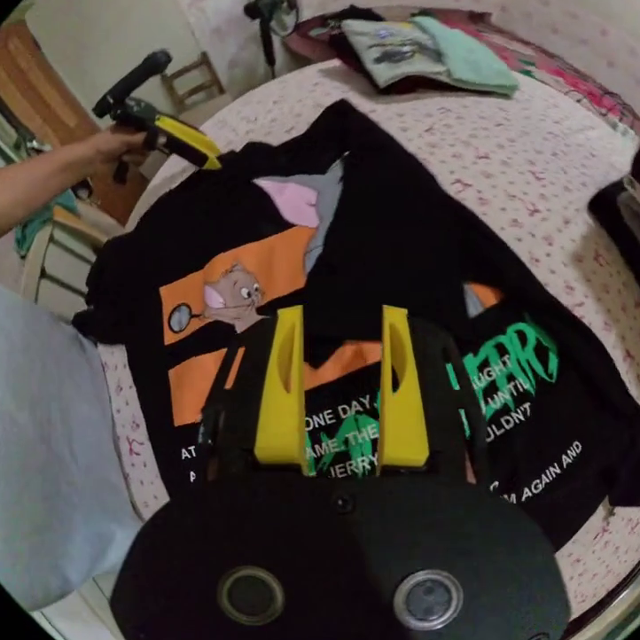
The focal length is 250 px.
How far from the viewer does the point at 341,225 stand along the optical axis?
22.2 cm

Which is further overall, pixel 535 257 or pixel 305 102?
pixel 305 102

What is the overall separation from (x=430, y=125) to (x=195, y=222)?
336mm

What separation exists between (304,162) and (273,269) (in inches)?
5.99

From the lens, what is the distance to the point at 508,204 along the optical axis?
0.656 feet

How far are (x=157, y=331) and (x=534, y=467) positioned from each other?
355 mm

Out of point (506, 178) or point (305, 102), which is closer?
point (506, 178)

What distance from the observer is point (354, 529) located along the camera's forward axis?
0.041m

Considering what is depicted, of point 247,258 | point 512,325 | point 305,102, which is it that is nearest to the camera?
point 512,325

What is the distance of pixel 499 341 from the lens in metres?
0.164

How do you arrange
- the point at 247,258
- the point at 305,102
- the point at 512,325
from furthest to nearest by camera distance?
1. the point at 305,102
2. the point at 247,258
3. the point at 512,325

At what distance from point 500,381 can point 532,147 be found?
35.0 cm

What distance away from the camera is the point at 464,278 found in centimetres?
18.6

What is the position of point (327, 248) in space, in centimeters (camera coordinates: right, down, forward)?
(0.6, -6.4, 21.7)

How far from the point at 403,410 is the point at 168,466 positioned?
8.35 inches

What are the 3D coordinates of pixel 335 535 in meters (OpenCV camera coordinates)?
(0.002, 0.044, 0.040)

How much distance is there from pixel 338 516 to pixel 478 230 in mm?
242

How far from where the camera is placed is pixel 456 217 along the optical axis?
20.3 cm

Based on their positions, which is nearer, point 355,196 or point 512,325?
point 512,325

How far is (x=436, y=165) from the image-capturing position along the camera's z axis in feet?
0.760

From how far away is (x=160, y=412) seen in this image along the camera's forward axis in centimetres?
19.1

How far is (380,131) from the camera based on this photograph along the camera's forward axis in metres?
0.259

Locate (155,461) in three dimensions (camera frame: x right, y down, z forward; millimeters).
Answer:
(-150, 127, 177)
